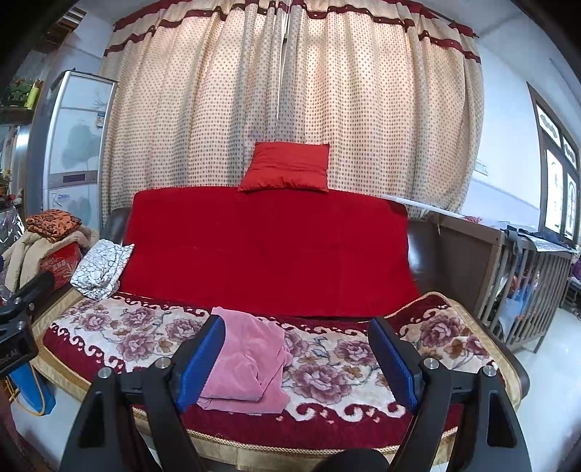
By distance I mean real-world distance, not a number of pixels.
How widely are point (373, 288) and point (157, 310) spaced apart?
81.9 centimetres

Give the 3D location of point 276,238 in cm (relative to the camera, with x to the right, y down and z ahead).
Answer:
(-7.2, -6.9, 88.5)

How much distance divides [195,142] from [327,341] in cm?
117.3

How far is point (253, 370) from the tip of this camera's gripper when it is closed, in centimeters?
32.6

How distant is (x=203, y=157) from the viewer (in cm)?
107.1

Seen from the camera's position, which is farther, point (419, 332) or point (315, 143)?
point (315, 143)

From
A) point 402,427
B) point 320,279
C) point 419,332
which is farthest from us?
point 320,279

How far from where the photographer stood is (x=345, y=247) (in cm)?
86.8

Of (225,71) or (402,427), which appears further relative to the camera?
(225,71)

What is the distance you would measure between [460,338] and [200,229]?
3.433 feet

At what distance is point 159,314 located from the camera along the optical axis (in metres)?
0.656

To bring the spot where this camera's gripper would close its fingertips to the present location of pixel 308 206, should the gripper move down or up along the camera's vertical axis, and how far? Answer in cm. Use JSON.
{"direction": "up", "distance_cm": 24.4}

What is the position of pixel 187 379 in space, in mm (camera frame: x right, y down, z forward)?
(-43, 49, 71)

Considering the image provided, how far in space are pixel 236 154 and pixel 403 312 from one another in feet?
3.609

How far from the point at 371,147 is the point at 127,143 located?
4.853 feet

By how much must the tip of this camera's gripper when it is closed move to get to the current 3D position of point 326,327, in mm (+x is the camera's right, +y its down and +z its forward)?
(104, 202, 581)

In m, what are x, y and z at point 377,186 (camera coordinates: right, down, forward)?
(0.441, -0.374, 1.099)

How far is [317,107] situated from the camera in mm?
1051

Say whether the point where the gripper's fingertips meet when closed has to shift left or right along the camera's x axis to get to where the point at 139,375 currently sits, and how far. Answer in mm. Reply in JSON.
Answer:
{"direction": "left", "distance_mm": 66}

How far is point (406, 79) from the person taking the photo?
0.874 meters

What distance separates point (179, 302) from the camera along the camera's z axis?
76.5 cm

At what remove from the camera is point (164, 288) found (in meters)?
0.809

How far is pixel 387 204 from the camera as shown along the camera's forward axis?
0.940m

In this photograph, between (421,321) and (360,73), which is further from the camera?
(360,73)

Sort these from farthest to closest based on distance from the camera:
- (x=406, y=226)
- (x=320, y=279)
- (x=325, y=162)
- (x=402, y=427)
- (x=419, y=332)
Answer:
(x=325, y=162) > (x=406, y=226) > (x=320, y=279) > (x=419, y=332) > (x=402, y=427)

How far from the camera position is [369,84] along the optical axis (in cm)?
90.1

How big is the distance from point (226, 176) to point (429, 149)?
1.185 metres
